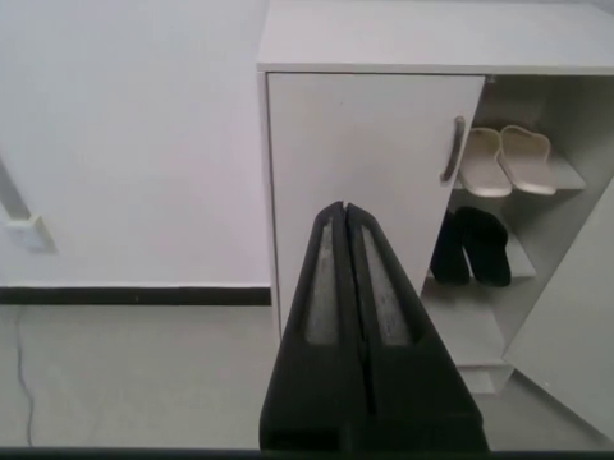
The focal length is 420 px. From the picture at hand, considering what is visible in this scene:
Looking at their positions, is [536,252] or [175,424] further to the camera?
[175,424]

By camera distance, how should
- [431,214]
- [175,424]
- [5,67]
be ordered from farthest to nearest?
[175,424]
[5,67]
[431,214]

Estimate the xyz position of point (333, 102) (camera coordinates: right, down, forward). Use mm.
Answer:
(31, -153, 505)

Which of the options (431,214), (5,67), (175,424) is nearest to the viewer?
(431,214)

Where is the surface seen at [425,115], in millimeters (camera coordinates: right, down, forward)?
(148, -143, 524)

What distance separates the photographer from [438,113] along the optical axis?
1.712 ft

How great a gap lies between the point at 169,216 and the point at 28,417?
0.586 metres

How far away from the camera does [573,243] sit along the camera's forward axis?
27.33 inches

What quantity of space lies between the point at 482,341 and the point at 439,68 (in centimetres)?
73.5

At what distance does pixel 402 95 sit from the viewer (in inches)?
19.83

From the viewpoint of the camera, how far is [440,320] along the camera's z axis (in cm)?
102.7

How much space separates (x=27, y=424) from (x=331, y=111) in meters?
1.031

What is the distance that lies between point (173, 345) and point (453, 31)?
0.981 m

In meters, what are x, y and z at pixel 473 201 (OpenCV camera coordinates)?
(0.389, -0.067, 0.974)

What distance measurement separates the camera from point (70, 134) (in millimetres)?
859

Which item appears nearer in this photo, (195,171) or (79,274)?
(195,171)

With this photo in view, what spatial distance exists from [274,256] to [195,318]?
0.622 m

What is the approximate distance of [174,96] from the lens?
810mm

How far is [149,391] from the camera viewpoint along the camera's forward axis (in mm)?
1039

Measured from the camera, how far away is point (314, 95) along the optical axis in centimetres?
49.6

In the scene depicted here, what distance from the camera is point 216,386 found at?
1052 mm

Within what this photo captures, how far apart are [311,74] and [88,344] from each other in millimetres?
1002

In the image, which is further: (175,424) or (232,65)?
(175,424)
